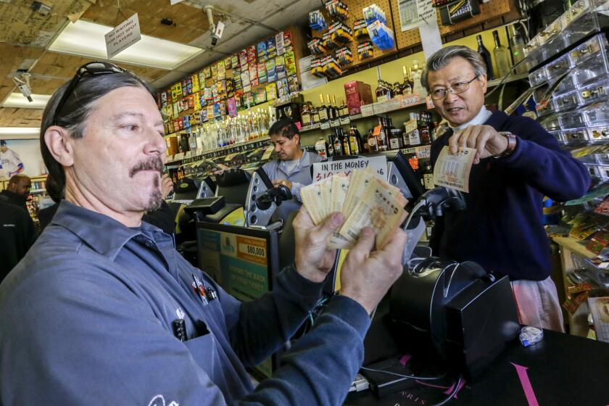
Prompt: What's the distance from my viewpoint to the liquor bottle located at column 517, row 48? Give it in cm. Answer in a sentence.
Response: The liquor bottle located at column 517, row 48 has a depth from the camera of 221.3 centimetres.

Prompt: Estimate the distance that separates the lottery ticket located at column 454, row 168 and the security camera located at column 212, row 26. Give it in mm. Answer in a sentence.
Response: The Euclidean distance from the lottery ticket located at column 454, row 168 to the security camera located at column 212, row 26 measures 2207 millimetres.

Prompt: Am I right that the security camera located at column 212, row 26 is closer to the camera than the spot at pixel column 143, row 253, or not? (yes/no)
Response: No.

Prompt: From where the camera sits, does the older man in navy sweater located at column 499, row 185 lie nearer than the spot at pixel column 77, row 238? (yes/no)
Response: No.

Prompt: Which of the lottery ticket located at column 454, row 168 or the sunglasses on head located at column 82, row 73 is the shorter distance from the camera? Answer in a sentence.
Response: Between the lottery ticket located at column 454, row 168 and the sunglasses on head located at column 82, row 73, the one that comes first in depth is the sunglasses on head.

